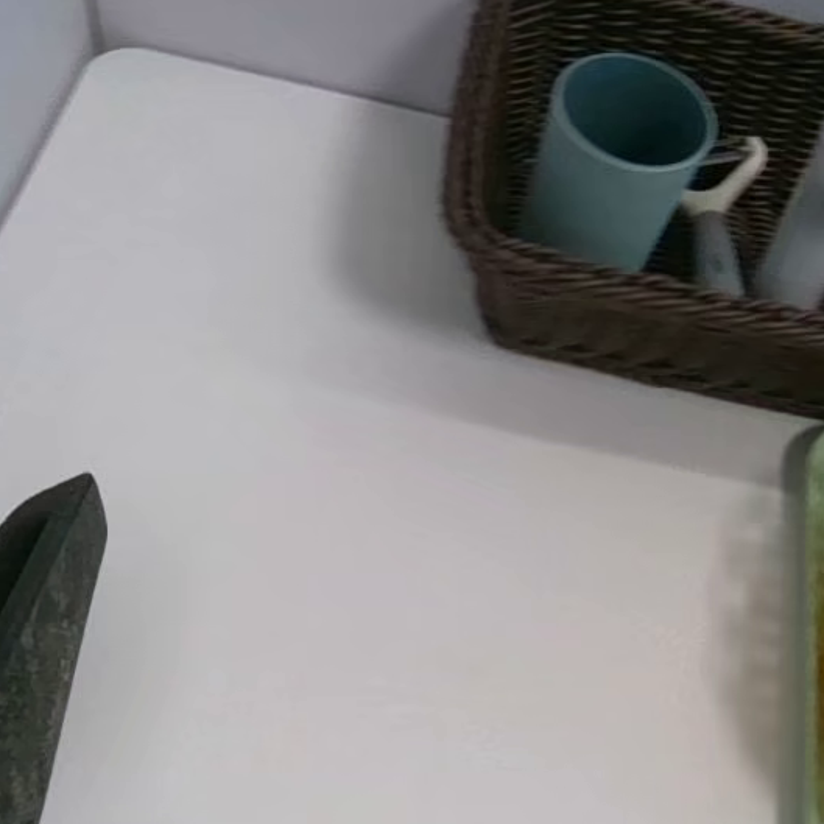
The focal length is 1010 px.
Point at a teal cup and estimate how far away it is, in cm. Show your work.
Location: (631, 120)
Edges: (541, 140), (690, 178)
Apparent size = sqrt((690 - 541)**2 + (178 - 140)**2) = 154 px
True size ~ 6.6 cm
Distance = focal length * true size / apparent size = 1010 * 6.6 / 154 = 43.3 cm
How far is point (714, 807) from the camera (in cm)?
41.9
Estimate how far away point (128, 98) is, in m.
0.577
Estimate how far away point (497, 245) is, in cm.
41.8
